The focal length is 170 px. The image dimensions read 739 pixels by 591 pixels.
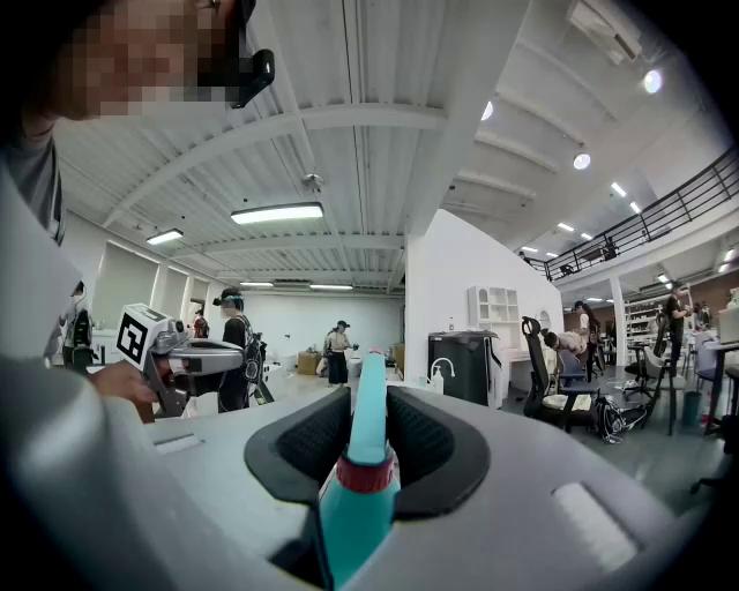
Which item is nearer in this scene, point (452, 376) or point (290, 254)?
point (452, 376)

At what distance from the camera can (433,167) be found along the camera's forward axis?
121.0cm

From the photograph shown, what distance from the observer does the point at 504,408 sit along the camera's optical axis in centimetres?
185.0

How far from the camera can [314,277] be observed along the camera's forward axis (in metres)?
4.613

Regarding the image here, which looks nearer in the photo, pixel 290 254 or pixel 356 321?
pixel 290 254

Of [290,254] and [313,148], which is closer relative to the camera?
[313,148]

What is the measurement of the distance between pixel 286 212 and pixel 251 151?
739 mm

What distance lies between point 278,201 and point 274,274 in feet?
10.179

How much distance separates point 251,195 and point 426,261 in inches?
95.44

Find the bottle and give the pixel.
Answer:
(356, 491)

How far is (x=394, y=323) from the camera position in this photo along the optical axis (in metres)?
5.481

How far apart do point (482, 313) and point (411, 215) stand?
2097mm

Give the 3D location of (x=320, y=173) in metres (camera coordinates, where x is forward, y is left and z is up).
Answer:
(1.569, 0.513, 1.305)

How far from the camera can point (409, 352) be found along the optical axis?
202.0 centimetres

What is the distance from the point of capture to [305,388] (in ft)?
11.832

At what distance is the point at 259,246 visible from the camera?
283.4cm

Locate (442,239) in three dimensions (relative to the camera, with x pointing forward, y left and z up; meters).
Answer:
(3.318, -1.490, 1.204)

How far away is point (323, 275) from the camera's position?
4543 mm
